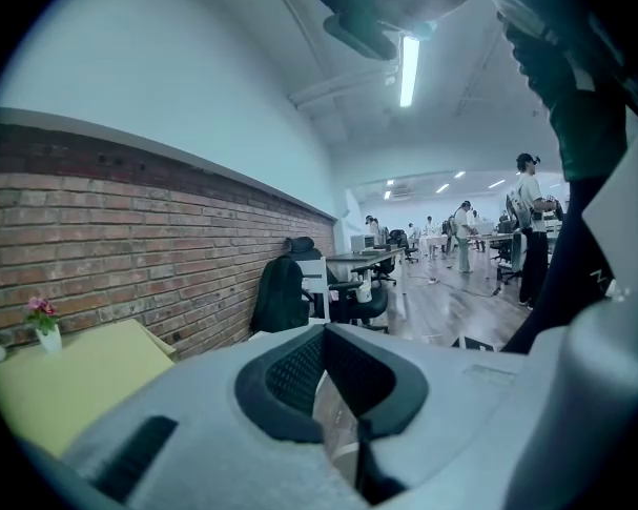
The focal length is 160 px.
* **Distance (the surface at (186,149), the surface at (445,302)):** 282 cm
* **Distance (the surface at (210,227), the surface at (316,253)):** 105 cm
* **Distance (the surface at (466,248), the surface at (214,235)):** 419 cm
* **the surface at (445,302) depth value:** 175 cm
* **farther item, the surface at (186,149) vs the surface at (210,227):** the surface at (210,227)
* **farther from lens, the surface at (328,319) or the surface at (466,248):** the surface at (466,248)
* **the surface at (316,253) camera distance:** 163 cm
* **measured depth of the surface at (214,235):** 80 cm
